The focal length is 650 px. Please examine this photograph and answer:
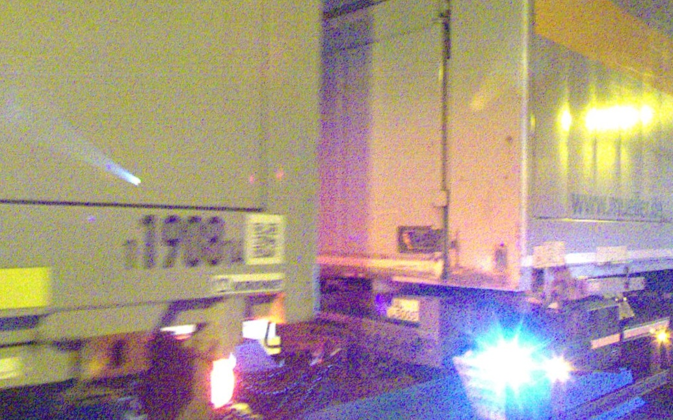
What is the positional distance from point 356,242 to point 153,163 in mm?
2577

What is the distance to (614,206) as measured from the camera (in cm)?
433

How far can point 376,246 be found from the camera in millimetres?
4076

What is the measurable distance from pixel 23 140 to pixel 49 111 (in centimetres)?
10

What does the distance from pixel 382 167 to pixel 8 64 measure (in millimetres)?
2783

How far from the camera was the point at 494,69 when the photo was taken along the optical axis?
3.60 metres

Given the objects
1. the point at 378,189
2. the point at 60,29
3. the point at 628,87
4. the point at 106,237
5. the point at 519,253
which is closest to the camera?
the point at 60,29

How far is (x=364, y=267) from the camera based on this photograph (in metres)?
4.10

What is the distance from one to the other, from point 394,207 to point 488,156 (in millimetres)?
651

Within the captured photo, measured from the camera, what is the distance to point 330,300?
4126mm

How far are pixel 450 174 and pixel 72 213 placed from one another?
2.59 meters

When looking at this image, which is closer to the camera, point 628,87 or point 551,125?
point 551,125

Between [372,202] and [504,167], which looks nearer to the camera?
[504,167]

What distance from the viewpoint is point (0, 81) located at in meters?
1.40

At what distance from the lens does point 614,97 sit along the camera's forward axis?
14.4 ft

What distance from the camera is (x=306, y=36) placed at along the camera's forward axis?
223 cm

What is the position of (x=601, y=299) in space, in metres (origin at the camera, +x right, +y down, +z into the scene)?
(1.60, 0.54, 4.24)

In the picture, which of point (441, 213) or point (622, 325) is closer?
point (441, 213)

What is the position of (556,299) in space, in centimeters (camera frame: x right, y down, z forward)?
(128, 51, 405)

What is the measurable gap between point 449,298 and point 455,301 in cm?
8

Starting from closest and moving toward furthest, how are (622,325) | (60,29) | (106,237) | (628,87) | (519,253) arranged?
(60,29) → (106,237) → (519,253) → (628,87) → (622,325)

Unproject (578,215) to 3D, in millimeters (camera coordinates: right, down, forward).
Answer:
(1214, 28, 3519)

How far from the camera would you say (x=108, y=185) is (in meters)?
1.56
